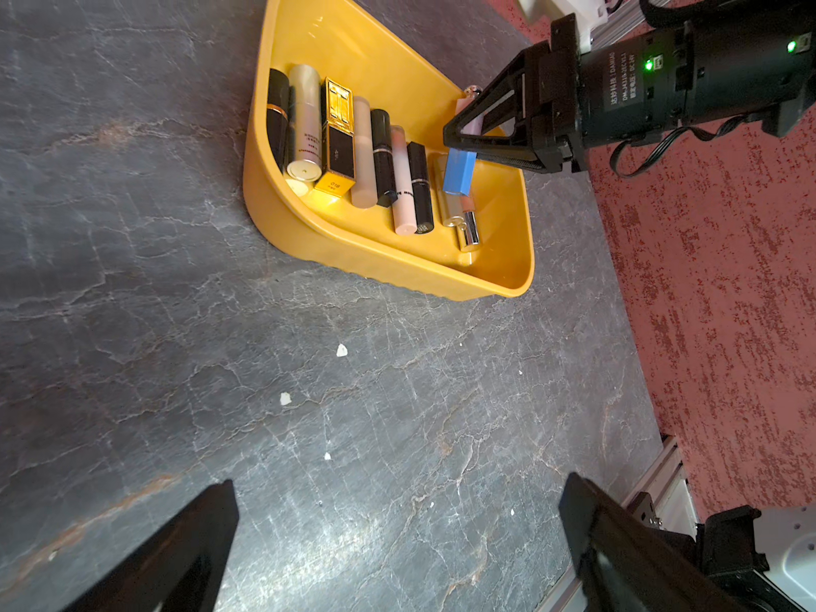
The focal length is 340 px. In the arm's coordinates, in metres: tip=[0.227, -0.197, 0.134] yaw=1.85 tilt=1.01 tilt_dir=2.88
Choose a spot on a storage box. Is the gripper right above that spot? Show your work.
Storage box: at (326, 34)
Where the gripper would land: (250, 466)
Offset right in the image ~ 0.000 m
Offset up in the image ~ 0.260 m
Image right, in the arm's axes = (cos(yaw), sin(yaw)) = (cos(1.85), sin(1.85)) = (-0.276, 0.961)
Image up, in the arm's axes = (-sin(yaw), cos(yaw)) = (-0.961, -0.276)
Move = offset right * image right + offset up * image up = 0.000 * (-0.276, 0.961) + 0.260 * (-0.961, -0.276) = (-0.250, -0.072) m
Goal = tip + move = (0.227, -0.197) + (-0.250, -0.072) = (-0.023, -0.269) m
Length of the move = sqrt((-0.250)**2 + (-0.072)**2) = 0.260 m
Lined up (within 0.02 m)? 0.260 >= 0.02, so no
